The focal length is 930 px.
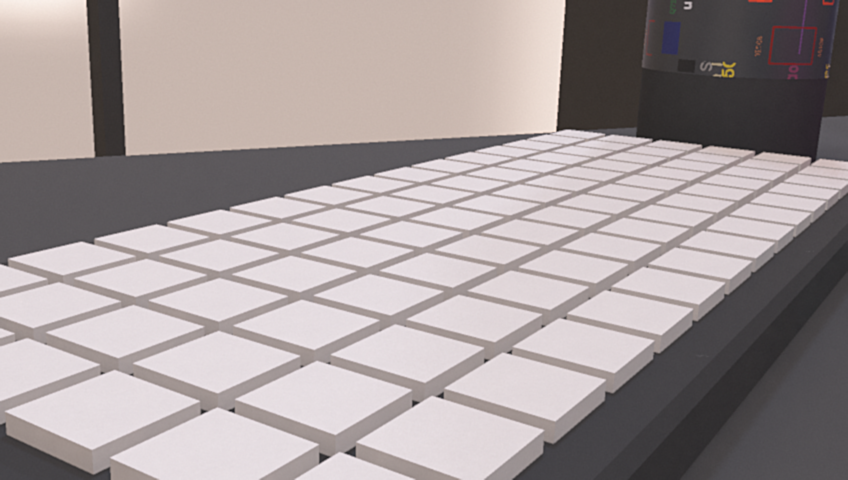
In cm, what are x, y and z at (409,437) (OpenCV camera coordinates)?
(-0.2, 2.3, 10.8)

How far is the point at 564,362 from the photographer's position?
5.24 inches

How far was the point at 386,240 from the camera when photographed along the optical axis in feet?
0.638

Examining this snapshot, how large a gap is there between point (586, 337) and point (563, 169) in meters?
0.151

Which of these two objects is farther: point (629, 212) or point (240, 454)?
point (629, 212)

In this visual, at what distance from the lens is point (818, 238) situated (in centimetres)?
22.2

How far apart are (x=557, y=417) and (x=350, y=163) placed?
270 millimetres

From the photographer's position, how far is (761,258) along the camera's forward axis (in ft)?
0.640

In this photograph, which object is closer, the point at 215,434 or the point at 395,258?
the point at 215,434

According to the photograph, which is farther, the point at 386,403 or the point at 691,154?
the point at 691,154

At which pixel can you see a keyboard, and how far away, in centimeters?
(500,420), 11.3 centimeters

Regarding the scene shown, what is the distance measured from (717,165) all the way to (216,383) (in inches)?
8.69

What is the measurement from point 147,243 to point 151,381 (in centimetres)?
6.6

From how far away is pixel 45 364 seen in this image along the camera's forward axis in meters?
0.125

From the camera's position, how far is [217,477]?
9.8cm

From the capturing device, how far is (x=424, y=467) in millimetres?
102

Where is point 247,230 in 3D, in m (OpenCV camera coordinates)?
(-0.038, -0.002, 0.201)

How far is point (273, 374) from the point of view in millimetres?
127
